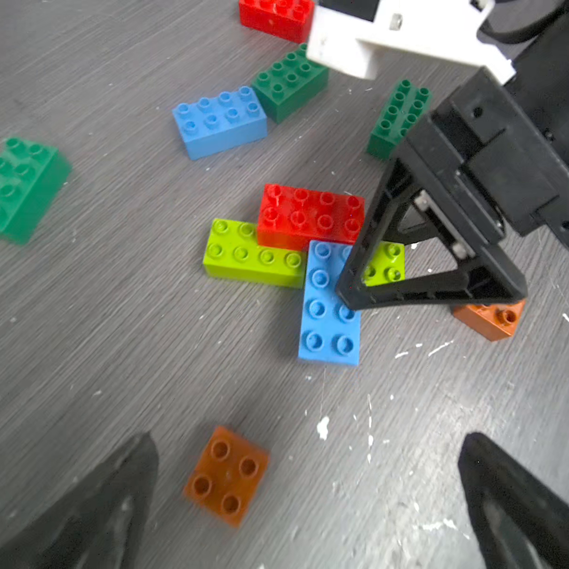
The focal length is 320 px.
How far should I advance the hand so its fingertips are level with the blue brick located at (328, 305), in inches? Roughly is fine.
3 inches in the pointing direction.
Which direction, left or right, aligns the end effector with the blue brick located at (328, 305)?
For the blue brick located at (328, 305), it's right.
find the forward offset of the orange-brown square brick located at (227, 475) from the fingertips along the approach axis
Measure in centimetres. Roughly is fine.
Looks like 3 centimetres.
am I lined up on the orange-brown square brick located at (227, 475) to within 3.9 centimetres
no
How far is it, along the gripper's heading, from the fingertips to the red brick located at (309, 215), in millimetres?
Approximately 123 millimetres.
